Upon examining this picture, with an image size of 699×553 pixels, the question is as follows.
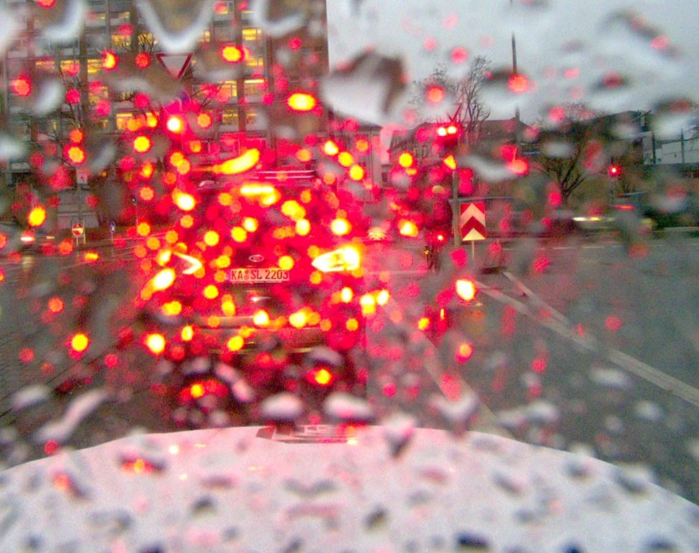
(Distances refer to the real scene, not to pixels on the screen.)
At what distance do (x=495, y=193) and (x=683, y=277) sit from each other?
3548 millimetres

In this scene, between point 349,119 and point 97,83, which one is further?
point 349,119

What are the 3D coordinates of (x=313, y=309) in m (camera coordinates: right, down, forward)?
(-0.31, 0.25, 4.84)

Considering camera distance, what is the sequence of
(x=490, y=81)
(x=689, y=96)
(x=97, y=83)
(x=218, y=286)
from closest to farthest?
(x=218, y=286)
(x=97, y=83)
(x=490, y=81)
(x=689, y=96)

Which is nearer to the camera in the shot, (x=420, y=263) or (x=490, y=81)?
(x=420, y=263)

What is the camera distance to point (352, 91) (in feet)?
50.5

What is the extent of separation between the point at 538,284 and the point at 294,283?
28.4 ft

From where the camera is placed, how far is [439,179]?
41.3 ft

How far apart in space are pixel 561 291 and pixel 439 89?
6.05 metres

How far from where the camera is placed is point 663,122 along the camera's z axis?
2975 inches

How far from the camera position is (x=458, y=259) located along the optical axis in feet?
41.6

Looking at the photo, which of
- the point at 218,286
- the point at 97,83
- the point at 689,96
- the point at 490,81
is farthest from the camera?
the point at 689,96

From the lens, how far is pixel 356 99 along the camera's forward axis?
15503 mm

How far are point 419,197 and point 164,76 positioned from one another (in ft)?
19.5

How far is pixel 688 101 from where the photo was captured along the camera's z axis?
4778cm

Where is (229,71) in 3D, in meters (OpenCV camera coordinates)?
(-2.60, -4.30, 12.24)

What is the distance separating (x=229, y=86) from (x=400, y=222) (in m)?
4.61

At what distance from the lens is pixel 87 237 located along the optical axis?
2803cm

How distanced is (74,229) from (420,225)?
2090 centimetres

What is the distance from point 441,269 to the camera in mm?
12738

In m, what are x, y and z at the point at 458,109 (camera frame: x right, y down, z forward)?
(2.72, -4.24, 15.37)

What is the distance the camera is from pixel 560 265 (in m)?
12.4

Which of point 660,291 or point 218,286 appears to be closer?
point 218,286
